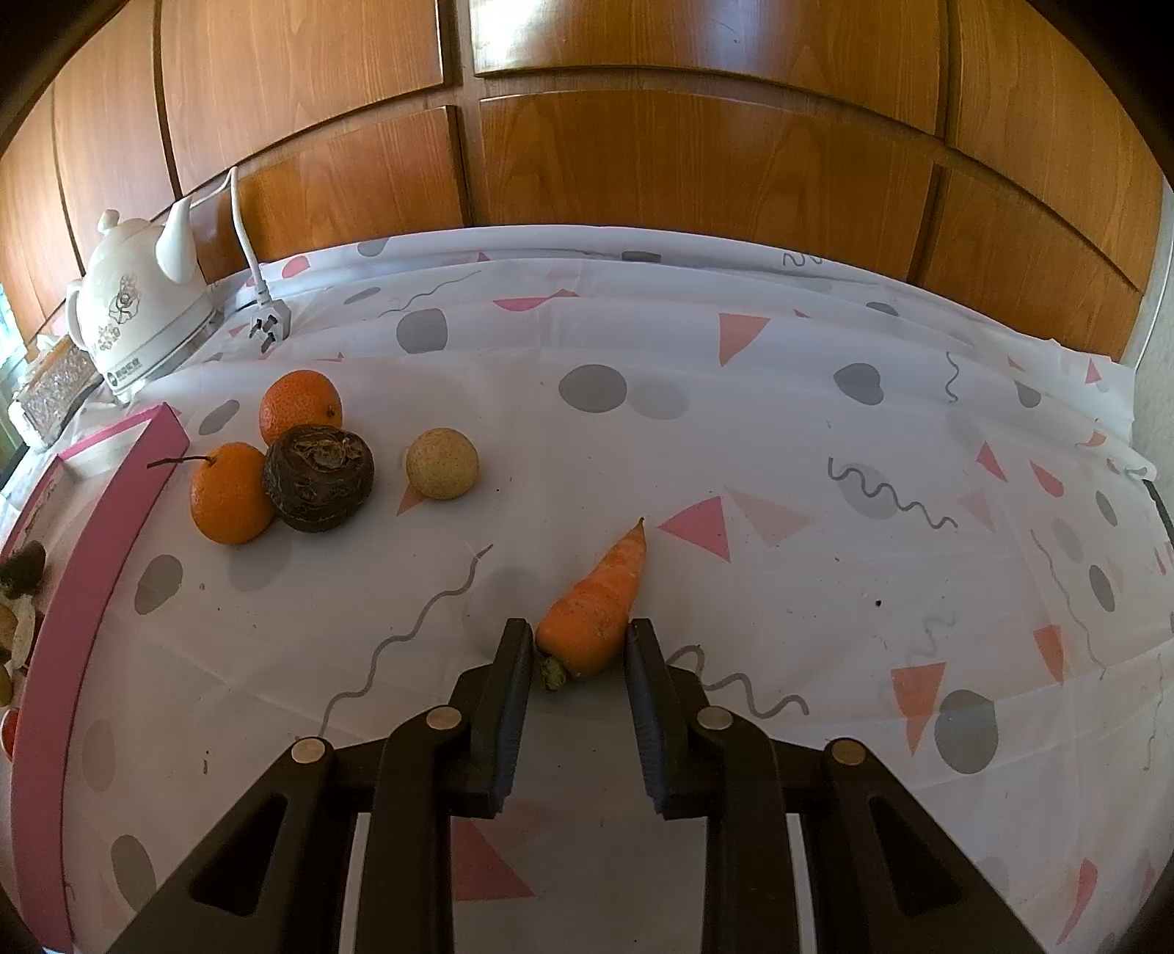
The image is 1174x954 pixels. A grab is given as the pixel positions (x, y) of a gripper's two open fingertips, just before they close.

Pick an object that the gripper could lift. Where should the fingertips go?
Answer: [[430, 546], [455, 420]]

